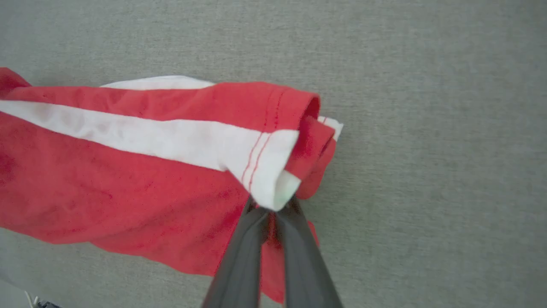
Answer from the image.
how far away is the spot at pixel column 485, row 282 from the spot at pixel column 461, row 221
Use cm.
~3.9 cm
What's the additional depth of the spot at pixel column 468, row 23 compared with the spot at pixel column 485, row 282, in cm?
~2.1 cm
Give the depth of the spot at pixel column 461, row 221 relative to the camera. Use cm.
~12.4 cm
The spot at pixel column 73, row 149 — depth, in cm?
~18.2 cm
